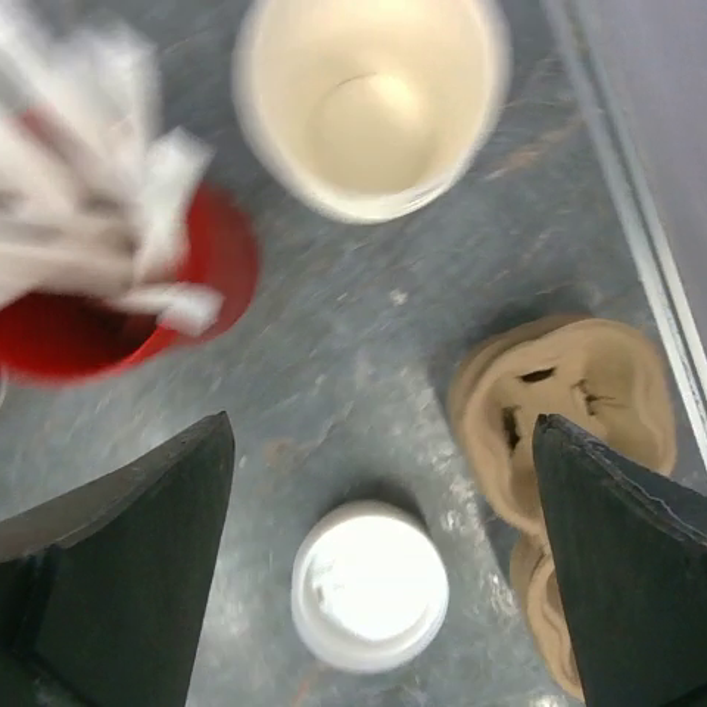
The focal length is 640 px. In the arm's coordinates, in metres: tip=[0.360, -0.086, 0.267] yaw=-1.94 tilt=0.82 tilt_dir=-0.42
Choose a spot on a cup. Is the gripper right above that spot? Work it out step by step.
Cup: at (389, 143)
Going straight down, the gripper lands at: (367, 353)
Offset right in the image: about 0.012 m
Offset up in the image: about 0.114 m
Image right, in the arm's axes = (cos(yaw), sin(yaw)) = (cos(-1.94), sin(-1.94)) = (-0.361, -0.933)
Image up, in the arm's axes = (-sin(yaw), cos(yaw)) = (0.933, -0.361)
Move = offset right * image right + offset up * image up = 0.012 * (-0.361, -0.933) + 0.114 * (0.933, -0.361) = (0.102, -0.052) m
Goal = tip + move = (0.360, -0.086) + (0.102, -0.052) = (0.462, -0.138) m
Length of the move = sqrt(0.102^2 + (-0.052)^2) = 0.114 m
Lined up (within 0.02 m)? 0.114 >= 0.02, so no
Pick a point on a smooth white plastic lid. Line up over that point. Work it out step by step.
Smooth white plastic lid: at (367, 570)
Going straight down, the gripper lands at: (367, 353)
Offset right in the image: about -0.002 m
Offset up in the image: about -0.123 m
Image right, in the arm's axes = (cos(yaw), sin(yaw)) = (cos(-1.94), sin(-1.94)) = (-0.361, -0.933)
Image up, in the arm's axes = (-sin(yaw), cos(yaw)) = (0.933, -0.361)
Move = offset right * image right + offset up * image up = -0.002 * (-0.361, -0.933) + (-0.123) * (0.933, -0.361) = (-0.114, 0.046) m
Goal = tip + move = (0.360, -0.086) + (-0.114, 0.046) = (0.246, -0.040) m
Length of the move = sqrt((-0.114)^2 + 0.046^2) = 0.123 m
Already lined up (within 0.02 m)? 0.123 >= 0.02, so no
